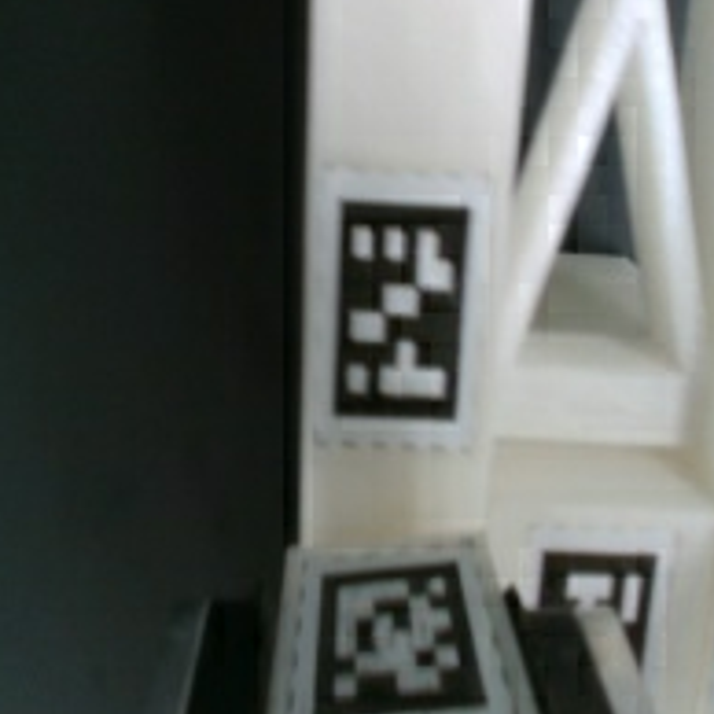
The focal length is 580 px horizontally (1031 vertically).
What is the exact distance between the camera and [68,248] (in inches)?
7.61

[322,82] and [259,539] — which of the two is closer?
[322,82]

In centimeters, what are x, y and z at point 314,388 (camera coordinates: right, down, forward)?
(-0.7, 0.3, 9.5)

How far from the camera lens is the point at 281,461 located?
21.3cm

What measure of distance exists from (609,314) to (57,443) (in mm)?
182

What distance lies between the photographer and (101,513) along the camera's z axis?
0.214 meters

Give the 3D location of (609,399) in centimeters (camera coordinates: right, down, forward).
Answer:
(4.6, 0.4, 10.7)

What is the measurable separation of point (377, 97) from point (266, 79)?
10.6cm

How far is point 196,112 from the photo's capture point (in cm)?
18.5

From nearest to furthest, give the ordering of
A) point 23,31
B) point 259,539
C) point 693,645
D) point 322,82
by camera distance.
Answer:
point 322,82
point 693,645
point 23,31
point 259,539

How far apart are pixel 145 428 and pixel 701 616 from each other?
6.76 inches

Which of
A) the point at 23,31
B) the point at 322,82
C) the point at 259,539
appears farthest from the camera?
the point at 259,539

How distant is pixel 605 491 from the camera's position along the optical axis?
0.340ft

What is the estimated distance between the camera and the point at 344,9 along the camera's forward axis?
3.32 inches

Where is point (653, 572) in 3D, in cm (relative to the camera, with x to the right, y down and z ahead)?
(5.2, 2.1, 10.4)

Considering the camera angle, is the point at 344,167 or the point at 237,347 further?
the point at 237,347

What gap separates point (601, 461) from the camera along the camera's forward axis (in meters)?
0.108

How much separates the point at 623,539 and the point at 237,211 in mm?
133

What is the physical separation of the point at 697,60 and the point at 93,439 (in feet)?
0.631

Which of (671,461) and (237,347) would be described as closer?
(671,461)

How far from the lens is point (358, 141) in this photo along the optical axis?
0.088 m

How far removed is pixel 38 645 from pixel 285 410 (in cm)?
11.0

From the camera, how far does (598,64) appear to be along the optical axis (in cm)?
9.6
